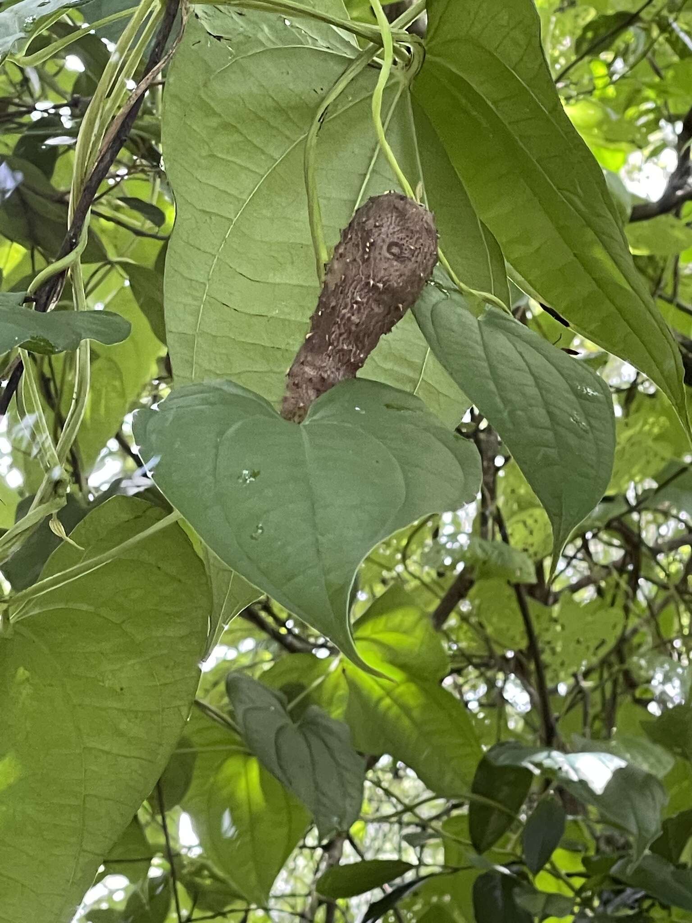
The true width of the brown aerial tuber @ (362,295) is 26 mm.
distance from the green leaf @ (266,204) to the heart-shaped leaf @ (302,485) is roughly 179 mm
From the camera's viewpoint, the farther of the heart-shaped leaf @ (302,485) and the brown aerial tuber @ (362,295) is the brown aerial tuber.
